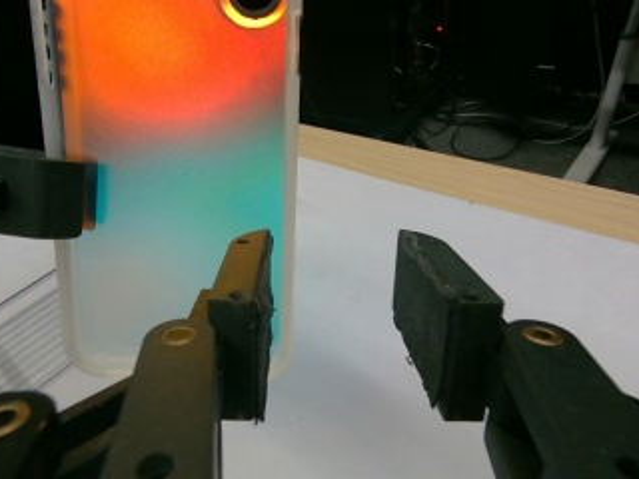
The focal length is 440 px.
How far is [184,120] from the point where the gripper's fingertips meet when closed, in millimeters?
61

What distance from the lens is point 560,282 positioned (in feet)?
0.97

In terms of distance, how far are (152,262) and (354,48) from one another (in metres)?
1.52

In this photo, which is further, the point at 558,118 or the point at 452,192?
the point at 558,118

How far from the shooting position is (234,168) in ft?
0.43

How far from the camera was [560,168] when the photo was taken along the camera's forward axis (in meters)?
1.49

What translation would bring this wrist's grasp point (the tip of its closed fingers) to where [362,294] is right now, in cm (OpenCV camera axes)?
(2.7, 3.3, 20.1)

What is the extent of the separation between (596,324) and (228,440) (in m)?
0.23

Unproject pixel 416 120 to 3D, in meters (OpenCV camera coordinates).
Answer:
(0.392, -0.484, 1.786)

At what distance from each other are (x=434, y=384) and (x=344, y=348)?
0.666 feet

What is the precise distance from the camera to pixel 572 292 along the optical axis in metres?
0.29

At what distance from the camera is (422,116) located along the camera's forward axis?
1.82 m

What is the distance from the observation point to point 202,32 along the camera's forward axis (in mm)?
120

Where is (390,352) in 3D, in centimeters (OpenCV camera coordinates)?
(4.4, 7.0, 27.2)

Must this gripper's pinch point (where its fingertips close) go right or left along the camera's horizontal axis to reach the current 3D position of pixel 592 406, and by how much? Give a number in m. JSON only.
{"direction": "right", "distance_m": 0.031}

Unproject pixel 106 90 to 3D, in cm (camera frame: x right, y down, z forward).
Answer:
(-6.2, -4.4, 12.4)

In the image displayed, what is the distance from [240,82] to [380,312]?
0.685 ft

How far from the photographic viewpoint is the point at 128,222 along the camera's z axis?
135mm

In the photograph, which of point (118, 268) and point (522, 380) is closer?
point (522, 380)

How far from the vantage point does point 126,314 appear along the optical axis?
0.469ft

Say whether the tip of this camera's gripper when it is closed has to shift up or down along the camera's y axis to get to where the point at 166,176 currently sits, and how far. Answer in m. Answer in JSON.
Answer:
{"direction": "up", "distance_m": 0.026}

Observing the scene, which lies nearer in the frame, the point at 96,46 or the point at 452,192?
the point at 96,46

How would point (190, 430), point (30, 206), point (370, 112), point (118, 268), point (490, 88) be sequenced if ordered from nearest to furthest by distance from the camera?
point (190, 430) → point (30, 206) → point (118, 268) → point (370, 112) → point (490, 88)

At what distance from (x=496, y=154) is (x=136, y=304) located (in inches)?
65.40

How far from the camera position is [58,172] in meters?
0.12

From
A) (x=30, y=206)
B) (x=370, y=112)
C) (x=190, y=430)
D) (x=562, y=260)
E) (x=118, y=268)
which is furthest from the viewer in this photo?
(x=370, y=112)

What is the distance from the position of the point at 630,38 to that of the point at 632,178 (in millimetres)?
414
